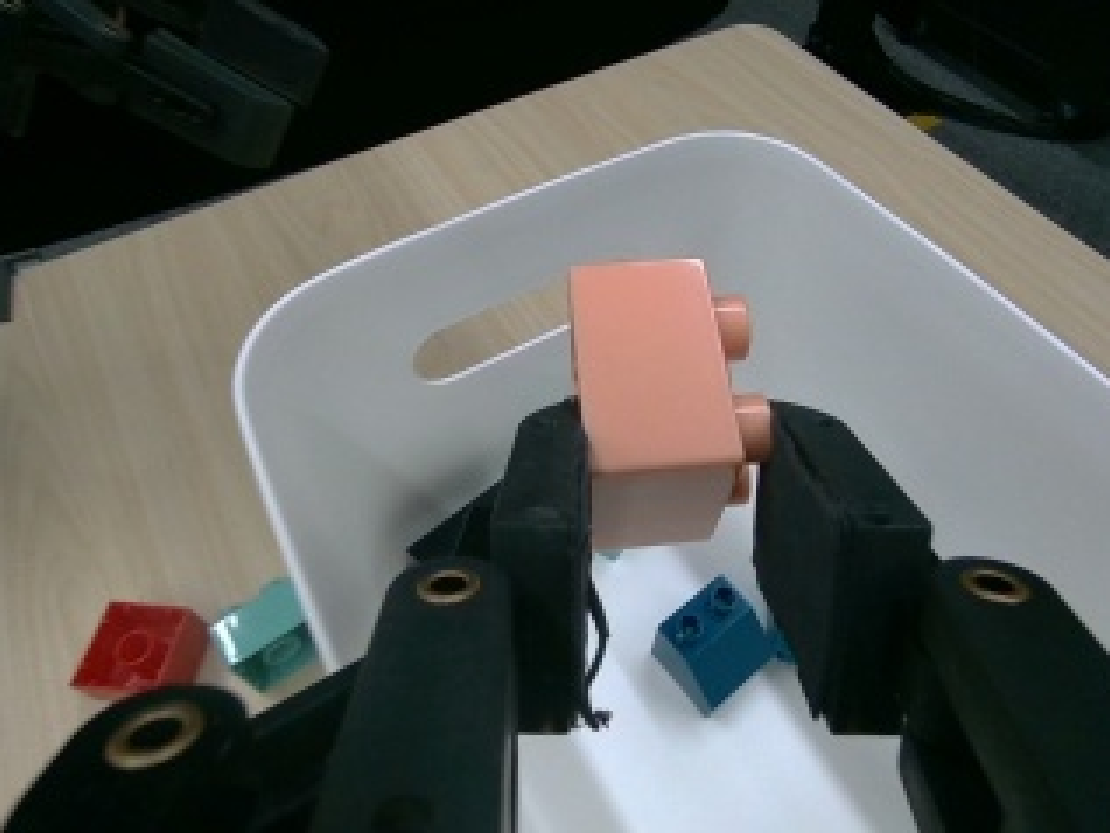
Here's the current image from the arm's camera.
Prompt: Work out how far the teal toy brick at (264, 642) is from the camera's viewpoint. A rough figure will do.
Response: 26 centimetres

